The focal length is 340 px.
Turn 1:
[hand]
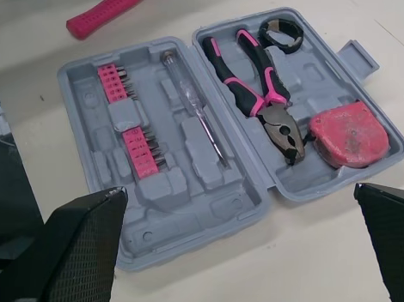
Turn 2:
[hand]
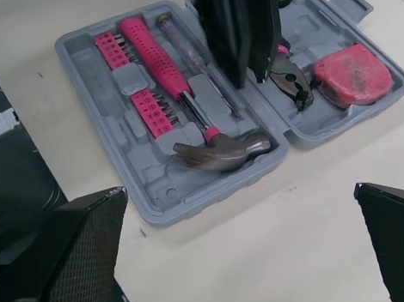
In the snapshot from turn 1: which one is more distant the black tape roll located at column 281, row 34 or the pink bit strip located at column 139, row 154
The black tape roll
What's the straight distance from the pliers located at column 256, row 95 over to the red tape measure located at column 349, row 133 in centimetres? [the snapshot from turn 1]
Roughly 8.6 cm
